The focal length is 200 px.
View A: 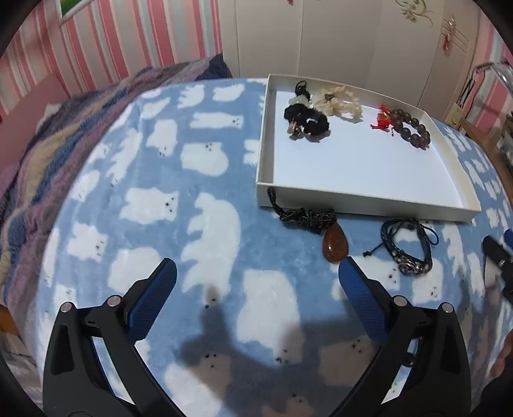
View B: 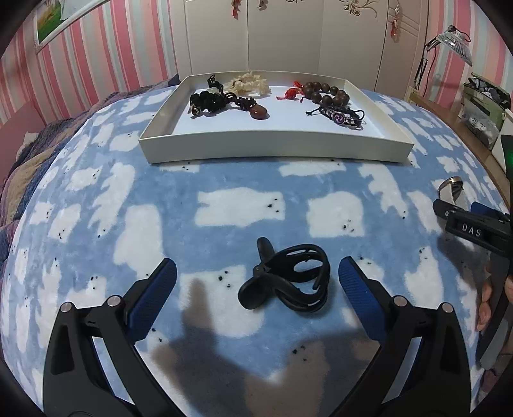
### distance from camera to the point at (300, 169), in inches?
The depth is 7.7 in.

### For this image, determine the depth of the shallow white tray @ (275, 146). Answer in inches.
It's about 7.6 in away.

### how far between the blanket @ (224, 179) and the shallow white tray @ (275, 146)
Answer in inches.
About 2.4 in, straight-line.

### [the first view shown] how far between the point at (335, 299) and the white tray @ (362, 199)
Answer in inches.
approx 3.5 in

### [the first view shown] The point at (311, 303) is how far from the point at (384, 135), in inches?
10.6 in

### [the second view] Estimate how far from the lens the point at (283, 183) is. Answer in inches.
I'd say 7.3 in.

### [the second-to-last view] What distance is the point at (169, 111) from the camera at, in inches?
About 10.9 in from the camera.

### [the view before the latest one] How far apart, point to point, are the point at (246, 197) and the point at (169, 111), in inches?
Around 8.5 in.

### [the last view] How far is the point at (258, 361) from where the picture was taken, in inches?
Roughly 3.7 in from the viewpoint.

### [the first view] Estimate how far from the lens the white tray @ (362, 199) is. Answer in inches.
About 6.0 in.

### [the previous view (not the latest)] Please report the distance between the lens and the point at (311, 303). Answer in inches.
Maybe 5.5 in.

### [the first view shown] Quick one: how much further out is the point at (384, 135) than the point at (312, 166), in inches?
It's 1.5 in deeper.

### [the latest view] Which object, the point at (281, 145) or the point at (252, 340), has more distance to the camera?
The point at (281, 145) lies farther out.

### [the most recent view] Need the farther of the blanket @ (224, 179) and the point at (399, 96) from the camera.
The point at (399, 96), I'd say.

